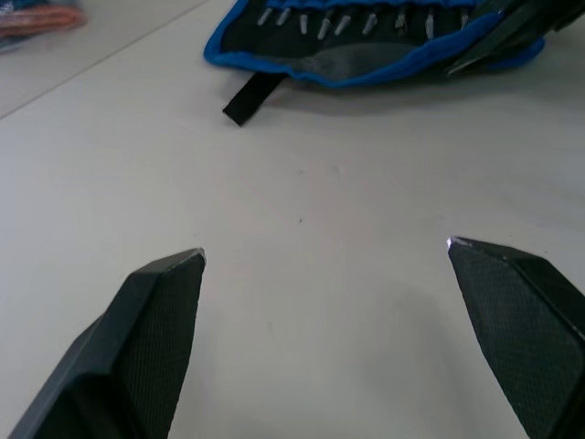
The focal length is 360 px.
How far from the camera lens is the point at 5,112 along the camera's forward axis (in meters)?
0.23

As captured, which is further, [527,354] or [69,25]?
[69,25]

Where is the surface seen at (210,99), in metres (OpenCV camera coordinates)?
(-0.050, -0.071, 0.217)

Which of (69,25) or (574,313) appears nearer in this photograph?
(574,313)

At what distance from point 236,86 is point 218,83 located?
13 millimetres

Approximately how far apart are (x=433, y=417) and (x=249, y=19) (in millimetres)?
264

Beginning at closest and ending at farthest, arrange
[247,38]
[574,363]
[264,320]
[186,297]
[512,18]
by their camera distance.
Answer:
[574,363] < [186,297] < [264,320] < [512,18] < [247,38]

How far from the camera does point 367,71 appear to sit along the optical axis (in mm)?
195

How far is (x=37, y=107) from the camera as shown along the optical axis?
0.23m

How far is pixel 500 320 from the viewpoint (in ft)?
0.26

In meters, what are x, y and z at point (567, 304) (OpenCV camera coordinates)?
(0.049, 0.016, 0.063)

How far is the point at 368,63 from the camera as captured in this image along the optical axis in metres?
0.20

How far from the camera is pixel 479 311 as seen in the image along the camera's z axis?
0.09m

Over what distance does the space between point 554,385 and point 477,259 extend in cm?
3.1

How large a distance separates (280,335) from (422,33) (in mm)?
193

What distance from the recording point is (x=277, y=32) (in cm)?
24.2

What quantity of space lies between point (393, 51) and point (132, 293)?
193 millimetres

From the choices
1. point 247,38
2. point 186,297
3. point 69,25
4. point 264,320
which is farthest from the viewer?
point 69,25

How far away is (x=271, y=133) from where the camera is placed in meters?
0.19

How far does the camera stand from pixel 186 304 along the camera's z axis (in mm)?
84

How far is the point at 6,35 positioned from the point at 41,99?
0.11 metres

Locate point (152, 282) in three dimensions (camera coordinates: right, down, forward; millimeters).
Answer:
(-28, 13, 70)

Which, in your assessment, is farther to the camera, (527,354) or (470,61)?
(470,61)
